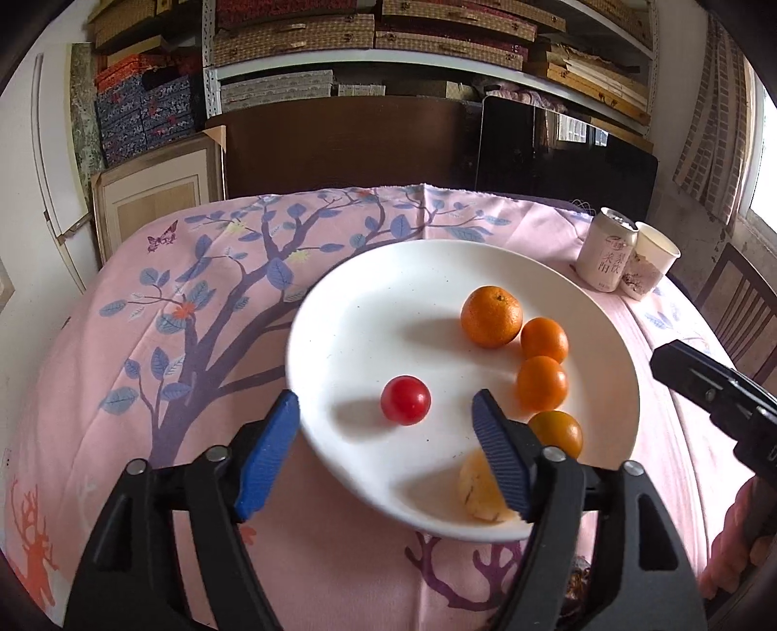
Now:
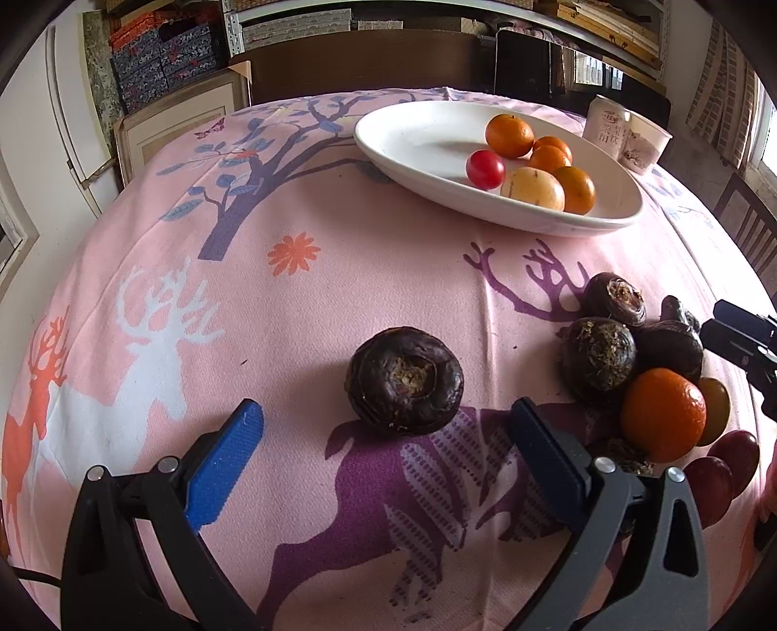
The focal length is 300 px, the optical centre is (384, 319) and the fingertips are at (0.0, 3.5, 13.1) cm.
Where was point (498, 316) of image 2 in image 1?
[429, 616]
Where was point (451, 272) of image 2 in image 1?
[389, 570]
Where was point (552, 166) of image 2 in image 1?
[540, 399]
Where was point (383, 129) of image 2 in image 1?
[332, 317]
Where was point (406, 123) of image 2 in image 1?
[365, 287]
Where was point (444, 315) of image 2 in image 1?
[376, 616]
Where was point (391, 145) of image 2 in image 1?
[341, 347]
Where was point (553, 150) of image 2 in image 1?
[545, 363]
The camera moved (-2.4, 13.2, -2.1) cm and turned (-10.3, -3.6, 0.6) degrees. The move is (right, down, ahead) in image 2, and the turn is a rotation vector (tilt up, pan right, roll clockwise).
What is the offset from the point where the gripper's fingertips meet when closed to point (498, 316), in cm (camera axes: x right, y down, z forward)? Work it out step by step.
In image 1: (429, 616)
Lens distortion: too large to triangulate
Estimated depth ≈ 13.7 cm
Right of the camera ≈ 5.5 cm
Down from the camera ≈ -0.1 cm
Offset = (right, down, depth) − fingertips = (5.5, -0.1, 13.7) − (0.0, 3.5, 13.1) = (5.5, -3.6, 0.6) cm
Between the fingers? no
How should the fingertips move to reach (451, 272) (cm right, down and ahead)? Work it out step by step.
In image 1: (389, 570)
Lens distortion: too large to triangulate
Estimated depth ≈ 15.3 cm
Right of the camera = (x − centre x) × depth / focal length = (451 − 384) × 15.3 / 300 = 3.4 cm
Down from the camera = (y − centre y) × depth / focal length = (272 − 319) × 15.3 / 300 = -2.4 cm
Offset = (right, down, depth) − fingertips = (3.4, -2.4, 15.3) − (0.0, 3.5, 13.1) = (3.4, -5.9, 2.2) cm
Between the fingers? no
